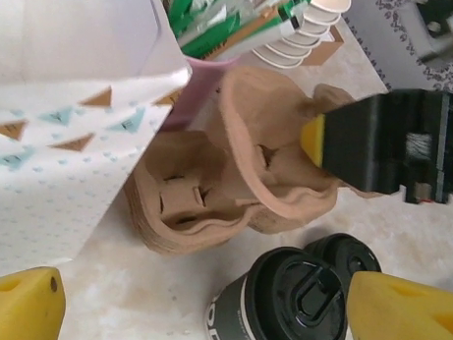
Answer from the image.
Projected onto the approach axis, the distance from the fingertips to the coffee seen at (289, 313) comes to 12.3 centimetres.
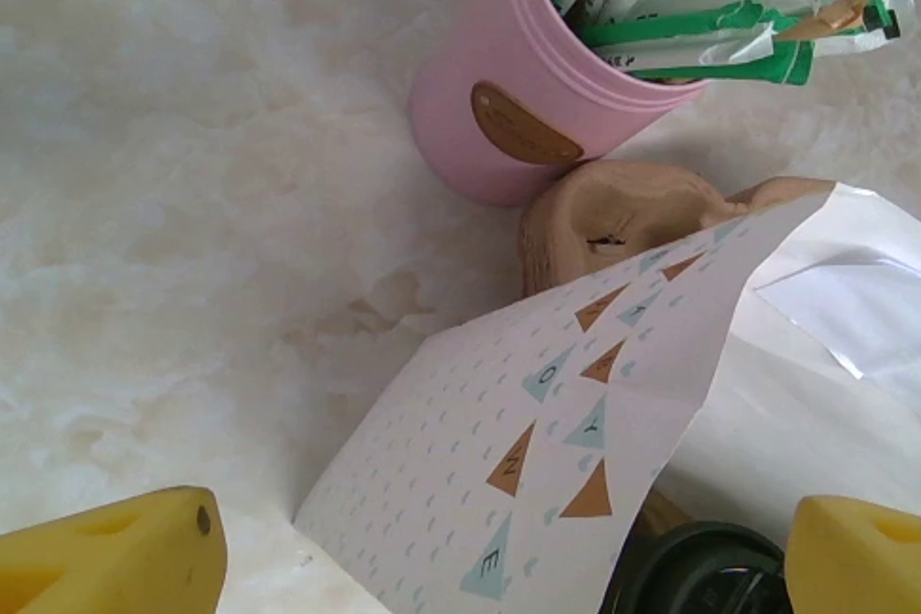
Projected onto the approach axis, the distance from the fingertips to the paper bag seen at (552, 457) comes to 4.2 centimetres.
